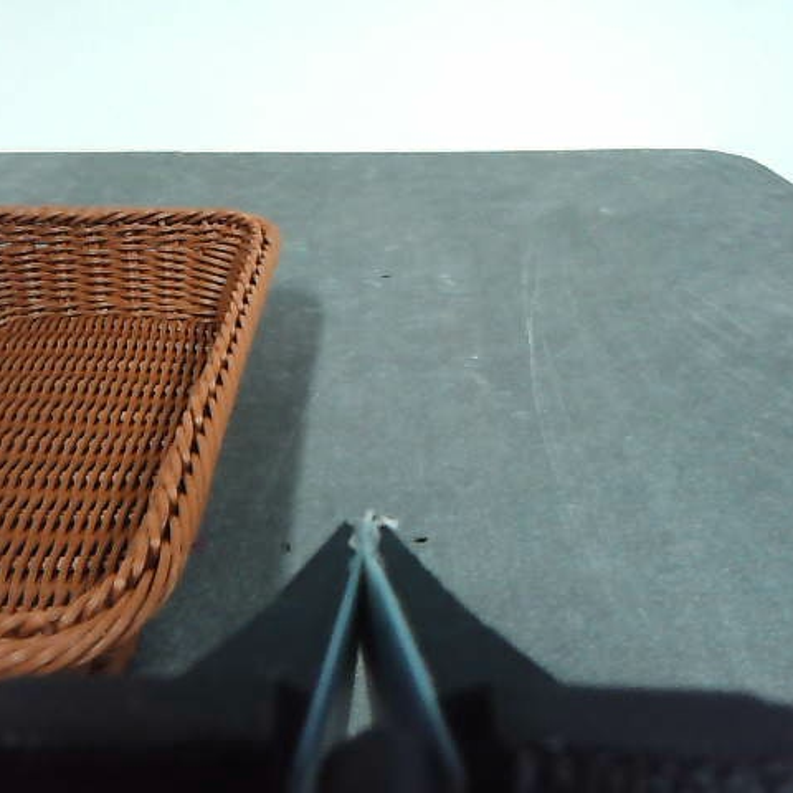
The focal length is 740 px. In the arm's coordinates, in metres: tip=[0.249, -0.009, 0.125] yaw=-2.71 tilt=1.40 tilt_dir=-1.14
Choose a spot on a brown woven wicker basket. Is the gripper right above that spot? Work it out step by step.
Brown woven wicker basket: pixel (40, 362)
Spot straight below the gripper: below the image
Error right in the image: about -0.169 m
Error up in the image: about 0.236 m
Image right, in the arm's axes = (cos(yaw), sin(yaw)) = (cos(-2.71), sin(-2.71)) = (-0.908, -0.418)
Image up, in the arm's axes = (-sin(yaw), cos(yaw)) = (0.418, -0.908)
Move = error right * image right + error up * image up = -0.169 * (-0.908, -0.418) + 0.236 * (0.418, -0.908) = (0.252, -0.144) m
Target = tip + move = (0.249, -0.009) + (0.252, -0.144) = (0.501, -0.153) m
Length of the move = sqrt(0.252^2 + (-0.144)^2) = 0.290 m
Lined up (within 0.02 m)? 0.290 >= 0.02, so no
